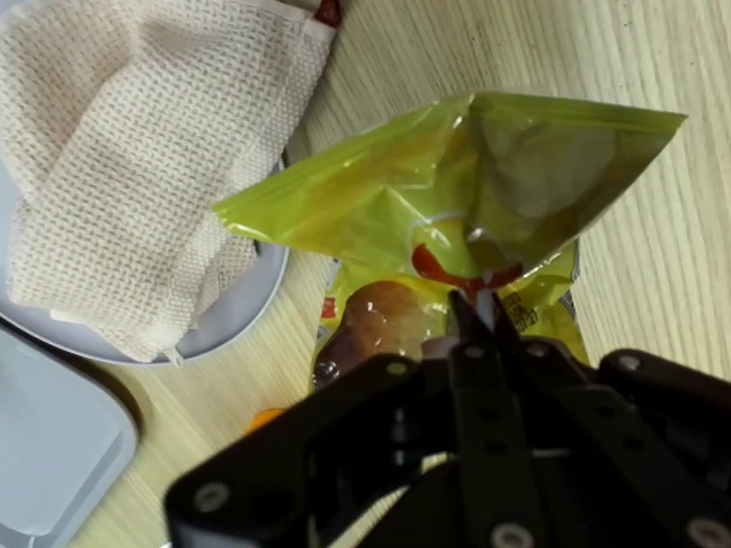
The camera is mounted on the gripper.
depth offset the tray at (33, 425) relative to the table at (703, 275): 18.5 cm.
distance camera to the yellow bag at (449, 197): 14.9 cm.
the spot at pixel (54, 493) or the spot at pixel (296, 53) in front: The spot at pixel (296, 53).
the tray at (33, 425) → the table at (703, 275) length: 50.8 cm.
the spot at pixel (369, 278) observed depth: 17.6 cm.
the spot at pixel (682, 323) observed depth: 30.5 cm.
